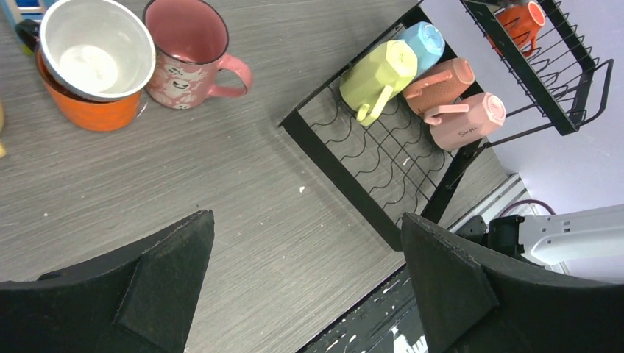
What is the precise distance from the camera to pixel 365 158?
0.530 meters

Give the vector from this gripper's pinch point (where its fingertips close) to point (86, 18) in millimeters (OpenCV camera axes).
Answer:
(-186, -152, 114)

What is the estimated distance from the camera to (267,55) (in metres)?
0.517

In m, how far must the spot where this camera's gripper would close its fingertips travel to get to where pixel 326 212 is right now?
0.348

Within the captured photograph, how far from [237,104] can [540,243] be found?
0.483 m

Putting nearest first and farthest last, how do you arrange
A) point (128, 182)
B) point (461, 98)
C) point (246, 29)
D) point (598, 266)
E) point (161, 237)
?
point (161, 237)
point (128, 182)
point (246, 29)
point (461, 98)
point (598, 266)

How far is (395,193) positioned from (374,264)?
0.123 m

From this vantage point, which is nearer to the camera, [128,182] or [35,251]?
[35,251]

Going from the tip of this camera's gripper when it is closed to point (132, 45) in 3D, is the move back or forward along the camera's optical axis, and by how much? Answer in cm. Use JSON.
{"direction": "forward", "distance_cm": 14.2}

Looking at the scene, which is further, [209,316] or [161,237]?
[209,316]

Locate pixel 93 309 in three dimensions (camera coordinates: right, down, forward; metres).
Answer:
(-0.047, 0.028, 0.068)

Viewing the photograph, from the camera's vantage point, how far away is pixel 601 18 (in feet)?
1.847

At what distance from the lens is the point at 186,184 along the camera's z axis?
40.9 centimetres

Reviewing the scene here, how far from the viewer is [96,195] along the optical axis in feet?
1.180

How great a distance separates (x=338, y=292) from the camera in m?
0.472

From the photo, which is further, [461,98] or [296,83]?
[461,98]

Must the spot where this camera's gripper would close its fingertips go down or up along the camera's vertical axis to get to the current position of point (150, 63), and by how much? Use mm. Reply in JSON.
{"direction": "up", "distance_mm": 123}

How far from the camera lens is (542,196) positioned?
0.749 metres

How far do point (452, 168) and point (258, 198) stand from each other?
385mm

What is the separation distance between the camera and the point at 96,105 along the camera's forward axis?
0.307m

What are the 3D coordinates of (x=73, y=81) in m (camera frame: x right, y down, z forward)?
(-0.190, -0.077, 0.250)

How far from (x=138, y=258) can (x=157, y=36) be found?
1.132 ft

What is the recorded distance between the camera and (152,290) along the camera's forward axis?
0.092m

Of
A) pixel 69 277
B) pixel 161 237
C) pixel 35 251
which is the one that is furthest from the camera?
pixel 35 251

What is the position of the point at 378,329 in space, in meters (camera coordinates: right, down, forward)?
(0.103, 0.231, 0.486)

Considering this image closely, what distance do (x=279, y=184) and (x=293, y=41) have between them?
25.9 cm

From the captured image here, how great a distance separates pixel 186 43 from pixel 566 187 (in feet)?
2.665
